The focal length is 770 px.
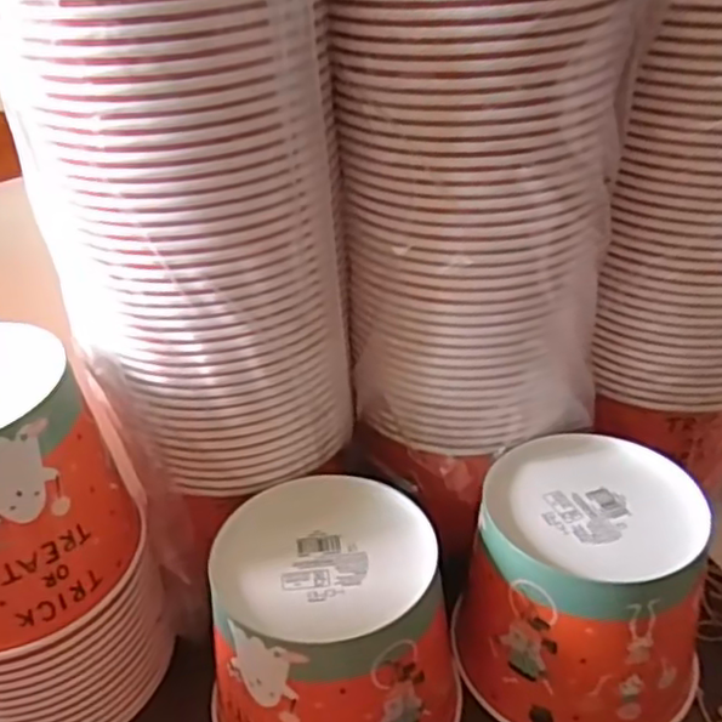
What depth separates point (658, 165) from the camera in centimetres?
45.5

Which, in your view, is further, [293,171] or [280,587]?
[280,587]

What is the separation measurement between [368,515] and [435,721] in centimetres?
12.8

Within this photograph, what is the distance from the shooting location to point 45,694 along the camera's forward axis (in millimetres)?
451

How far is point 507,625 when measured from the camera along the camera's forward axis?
1.497ft

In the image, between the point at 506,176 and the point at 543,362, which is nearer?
the point at 506,176

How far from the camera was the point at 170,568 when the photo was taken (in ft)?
1.645

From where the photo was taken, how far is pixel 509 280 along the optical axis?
427 mm

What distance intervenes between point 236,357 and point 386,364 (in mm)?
97

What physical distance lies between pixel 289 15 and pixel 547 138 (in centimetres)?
14.3

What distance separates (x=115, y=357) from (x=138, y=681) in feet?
0.735

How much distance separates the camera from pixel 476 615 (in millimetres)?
491

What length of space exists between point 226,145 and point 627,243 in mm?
263

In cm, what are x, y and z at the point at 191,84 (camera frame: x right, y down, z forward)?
(-7.7, -12.5, 35.0)

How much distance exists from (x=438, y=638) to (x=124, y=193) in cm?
29.9

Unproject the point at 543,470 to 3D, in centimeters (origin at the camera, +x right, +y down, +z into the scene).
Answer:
(11.8, 7.1, 49.8)

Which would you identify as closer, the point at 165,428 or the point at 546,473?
the point at 165,428

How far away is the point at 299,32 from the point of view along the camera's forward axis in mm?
350

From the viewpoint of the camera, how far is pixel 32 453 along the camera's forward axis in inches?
15.50

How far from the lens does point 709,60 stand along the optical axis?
41.3 centimetres

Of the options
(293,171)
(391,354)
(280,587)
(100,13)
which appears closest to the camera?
(100,13)

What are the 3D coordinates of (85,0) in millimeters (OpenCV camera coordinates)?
(-117, -153, 329)

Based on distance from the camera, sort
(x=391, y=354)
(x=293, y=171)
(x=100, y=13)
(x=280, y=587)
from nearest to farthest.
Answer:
(x=100, y=13) < (x=293, y=171) < (x=280, y=587) < (x=391, y=354)
